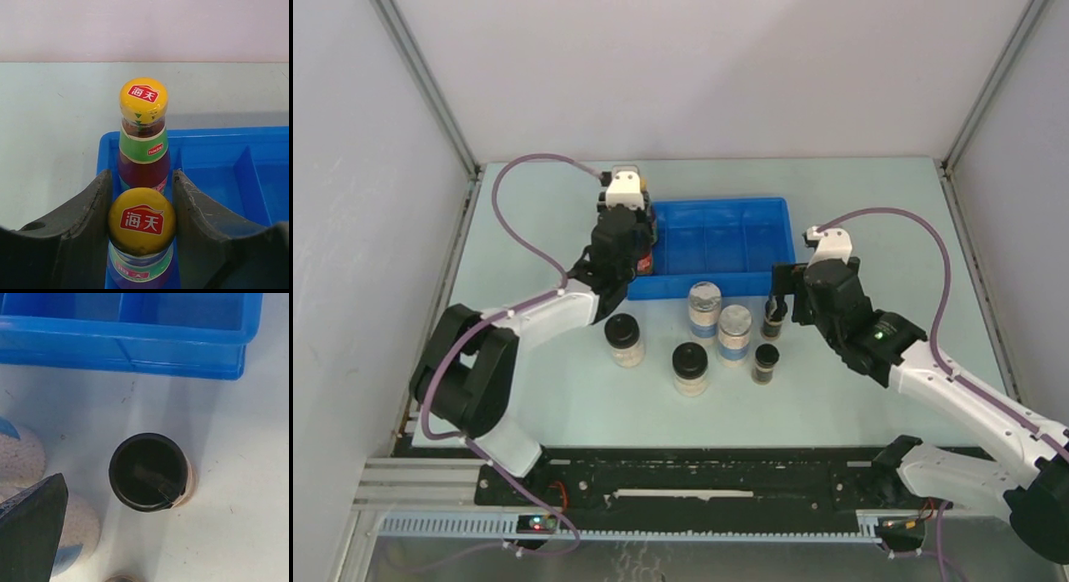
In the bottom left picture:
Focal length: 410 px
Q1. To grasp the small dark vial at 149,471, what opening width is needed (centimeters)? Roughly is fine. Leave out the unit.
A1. 4

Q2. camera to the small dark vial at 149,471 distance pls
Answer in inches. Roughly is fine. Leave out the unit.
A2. 8

